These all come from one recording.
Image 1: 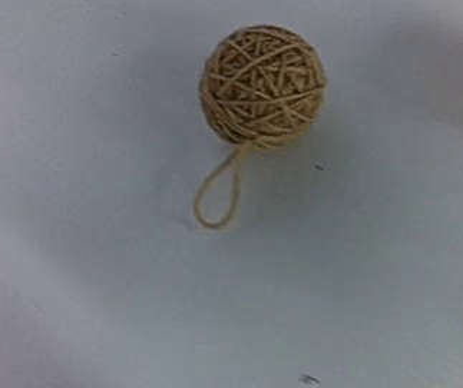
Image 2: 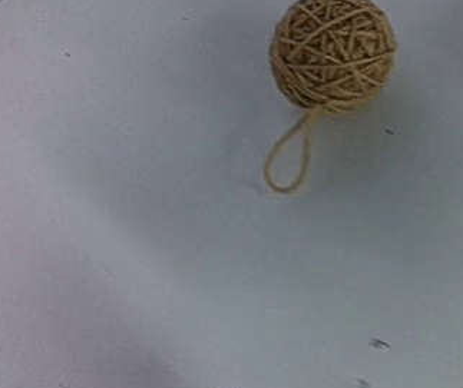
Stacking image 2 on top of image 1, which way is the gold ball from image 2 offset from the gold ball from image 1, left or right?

right

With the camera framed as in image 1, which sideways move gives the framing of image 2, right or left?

left

